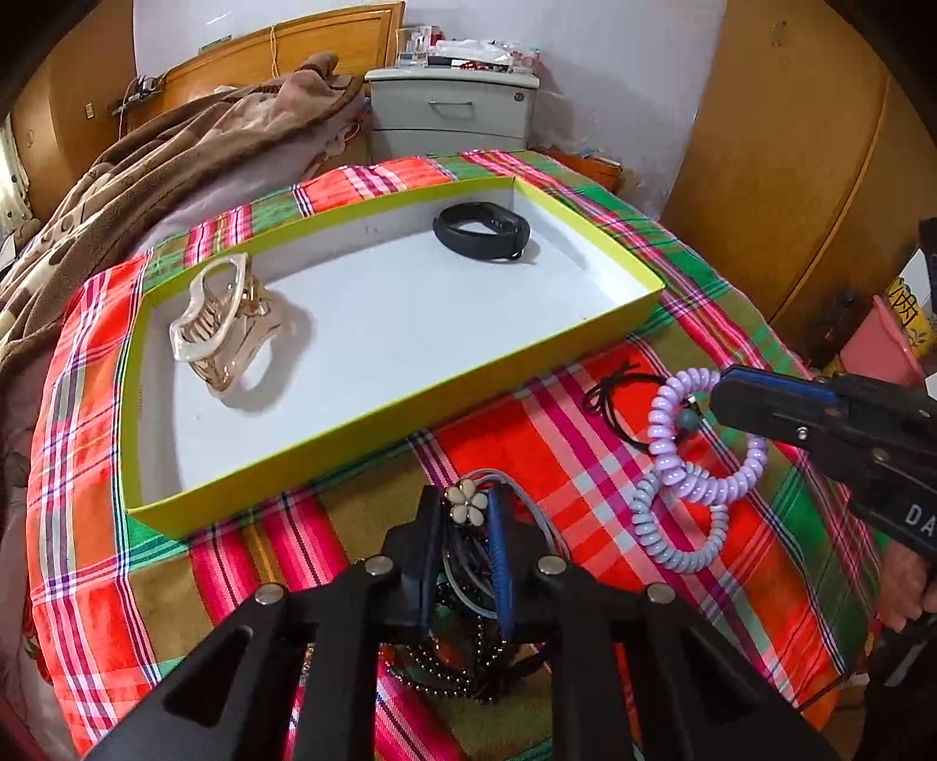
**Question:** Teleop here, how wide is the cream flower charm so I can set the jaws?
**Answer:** 0.5 inches

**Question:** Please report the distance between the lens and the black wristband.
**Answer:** 8.3 inches

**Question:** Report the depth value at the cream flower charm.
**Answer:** 4.6 inches

